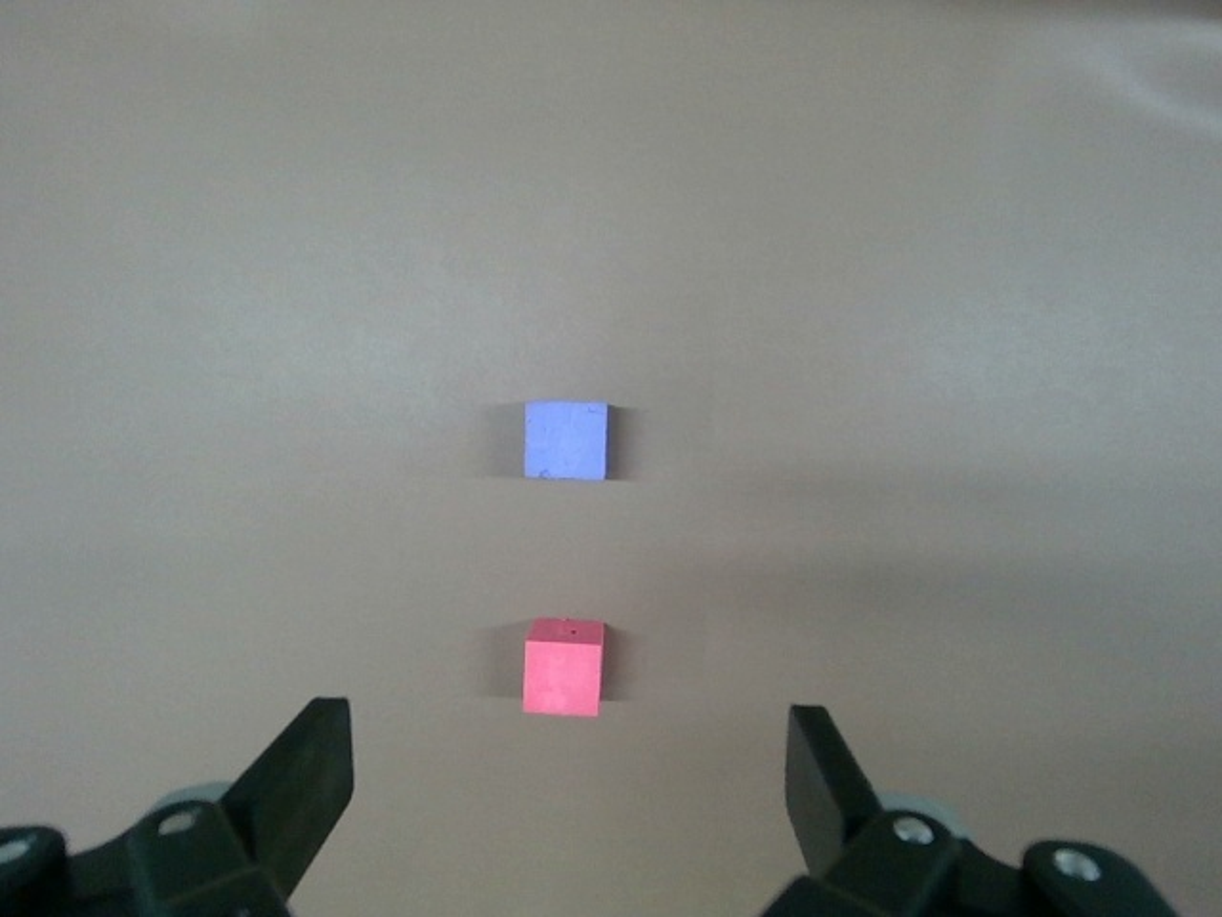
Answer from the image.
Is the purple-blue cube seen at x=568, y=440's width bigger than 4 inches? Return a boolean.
False
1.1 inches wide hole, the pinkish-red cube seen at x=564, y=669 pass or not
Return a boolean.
False
